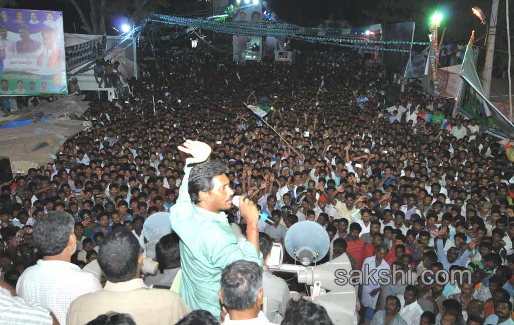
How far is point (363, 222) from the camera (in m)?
5.305
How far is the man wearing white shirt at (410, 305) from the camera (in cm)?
389.5
